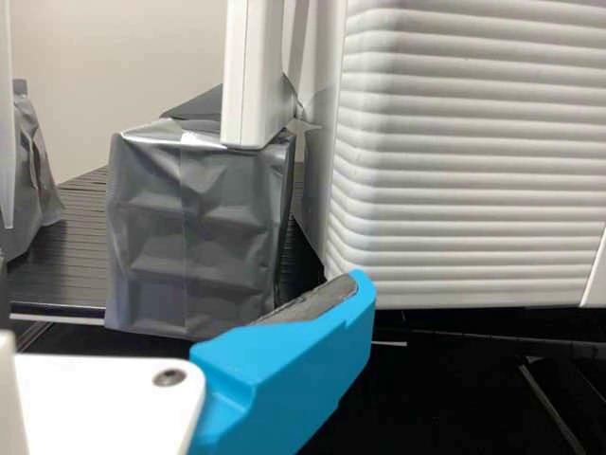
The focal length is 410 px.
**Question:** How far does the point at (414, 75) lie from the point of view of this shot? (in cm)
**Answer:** 16.7 centimetres.

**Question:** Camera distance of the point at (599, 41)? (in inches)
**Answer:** 6.5 inches.

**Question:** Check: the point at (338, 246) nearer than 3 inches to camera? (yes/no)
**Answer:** No.

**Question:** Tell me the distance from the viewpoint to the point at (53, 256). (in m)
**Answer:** 0.332 metres.

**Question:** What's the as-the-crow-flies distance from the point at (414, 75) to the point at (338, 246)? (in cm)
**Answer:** 8.3 centimetres.

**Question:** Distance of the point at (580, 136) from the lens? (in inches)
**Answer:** 7.0 inches.

